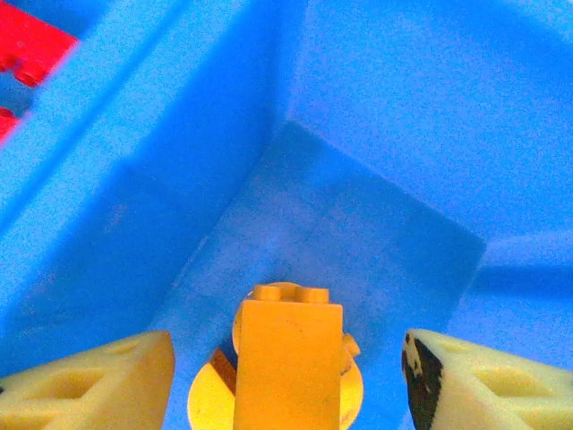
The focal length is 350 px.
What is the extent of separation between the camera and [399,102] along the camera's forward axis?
12.9cm

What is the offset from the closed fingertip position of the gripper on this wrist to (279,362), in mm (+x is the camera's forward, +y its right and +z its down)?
(11, -2, 8)

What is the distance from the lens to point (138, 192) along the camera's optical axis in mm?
81

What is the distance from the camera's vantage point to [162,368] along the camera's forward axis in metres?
0.086

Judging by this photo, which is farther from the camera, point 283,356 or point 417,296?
point 417,296

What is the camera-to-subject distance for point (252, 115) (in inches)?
5.07

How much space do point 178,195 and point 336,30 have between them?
0.243 feet

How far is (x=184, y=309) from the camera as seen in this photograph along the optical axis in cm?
16.6

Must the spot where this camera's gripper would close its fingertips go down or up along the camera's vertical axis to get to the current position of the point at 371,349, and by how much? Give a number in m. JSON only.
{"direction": "down", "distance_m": 0.030}

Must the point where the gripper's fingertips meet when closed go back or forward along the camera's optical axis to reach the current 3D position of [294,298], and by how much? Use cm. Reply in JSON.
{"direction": "forward", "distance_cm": 3.2}

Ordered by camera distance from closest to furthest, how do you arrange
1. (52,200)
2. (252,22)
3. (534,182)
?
(52,200) → (252,22) → (534,182)

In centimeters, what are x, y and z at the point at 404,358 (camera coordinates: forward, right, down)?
(9.3, 3.2, 3.8)

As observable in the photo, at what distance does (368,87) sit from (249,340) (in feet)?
0.323

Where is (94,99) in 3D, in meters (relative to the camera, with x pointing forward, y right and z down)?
(0.068, -0.037, -0.023)

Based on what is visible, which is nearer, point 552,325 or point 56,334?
point 56,334

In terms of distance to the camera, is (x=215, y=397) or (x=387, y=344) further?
(x=387, y=344)

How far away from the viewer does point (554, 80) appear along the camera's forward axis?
91 mm

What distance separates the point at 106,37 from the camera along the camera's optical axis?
7.0cm

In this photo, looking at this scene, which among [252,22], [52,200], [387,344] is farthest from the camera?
[387,344]

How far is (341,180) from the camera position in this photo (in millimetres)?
182

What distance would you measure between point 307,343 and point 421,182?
0.328 feet

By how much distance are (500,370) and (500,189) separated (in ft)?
0.304

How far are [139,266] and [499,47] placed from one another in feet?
0.392

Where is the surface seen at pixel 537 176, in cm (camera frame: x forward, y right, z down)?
(12.2, 8.9, -1.4)

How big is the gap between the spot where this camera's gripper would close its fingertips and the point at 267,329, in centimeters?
1.4

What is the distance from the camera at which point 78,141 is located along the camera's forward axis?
0.066 m
